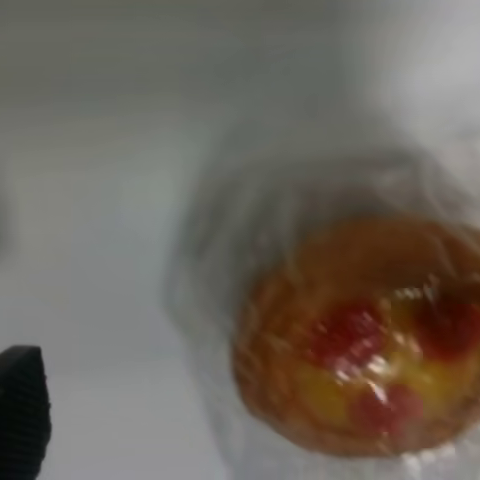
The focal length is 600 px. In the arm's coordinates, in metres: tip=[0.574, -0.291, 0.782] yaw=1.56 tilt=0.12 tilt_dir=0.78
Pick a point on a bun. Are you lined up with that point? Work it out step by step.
Bun: pixel (389, 335)
Spot straight below the gripper: (275, 351)
Error right in the image ≈ 0.024 m
Error up in the image ≈ 0.004 m
Image right, in the arm's axes = (cos(yaw), sin(yaw)) = (cos(1.56), sin(1.56)) = (0.011, 1.000)
Image up, in the arm's axes = (-sin(yaw), cos(yaw)) = (-1.000, 0.011)
Move = error right * image right + error up * image up = 0.024 * (0.011, 1.000) + 0.004 * (-1.000, 0.011) = (-0.004, 0.024) m
New position = tip + move = (0.574, -0.291) + (-0.004, 0.024) = (0.570, -0.267) m
Length of the move = sqrt((-0.004)^2 + 0.024^2) = 0.024 m
Lined up (within 0.02 m)? 0.024 >= 0.02, so no
